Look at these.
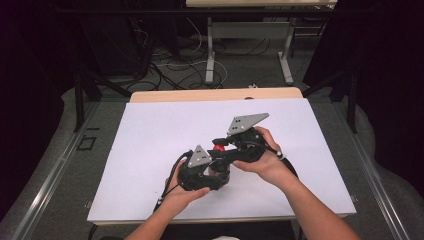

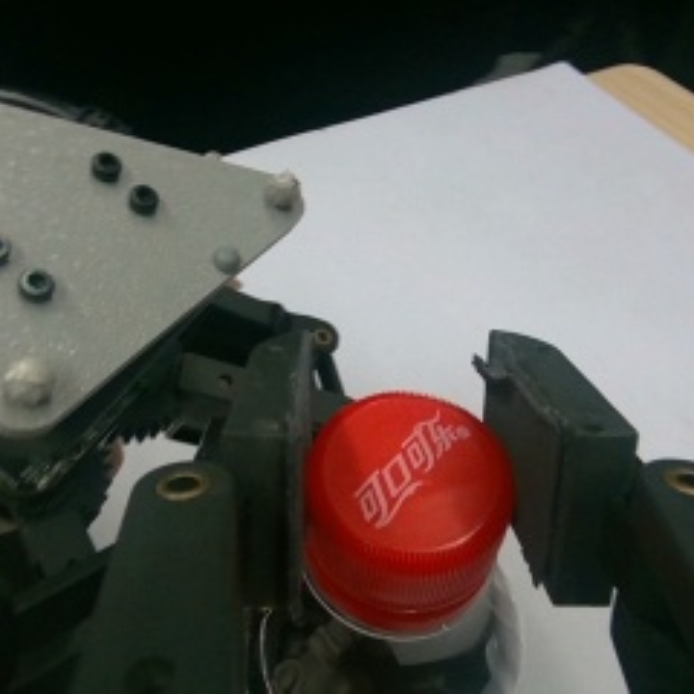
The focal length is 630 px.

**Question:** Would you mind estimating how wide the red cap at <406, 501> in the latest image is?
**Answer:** 1.2 inches.

